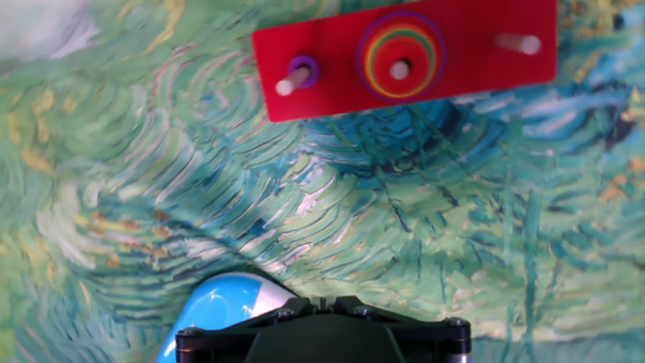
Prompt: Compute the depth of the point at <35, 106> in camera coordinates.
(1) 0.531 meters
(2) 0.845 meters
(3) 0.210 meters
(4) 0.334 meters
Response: 4

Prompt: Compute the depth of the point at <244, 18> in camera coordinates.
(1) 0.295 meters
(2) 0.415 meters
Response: 1

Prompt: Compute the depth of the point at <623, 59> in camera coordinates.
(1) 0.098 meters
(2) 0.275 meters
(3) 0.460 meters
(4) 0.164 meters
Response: 2

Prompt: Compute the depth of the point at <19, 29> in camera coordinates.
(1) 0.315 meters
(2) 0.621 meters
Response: 1

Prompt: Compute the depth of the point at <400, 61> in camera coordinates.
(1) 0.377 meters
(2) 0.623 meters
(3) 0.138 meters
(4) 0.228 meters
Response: 4

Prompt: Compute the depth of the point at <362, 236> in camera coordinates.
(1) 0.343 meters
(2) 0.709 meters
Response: 1

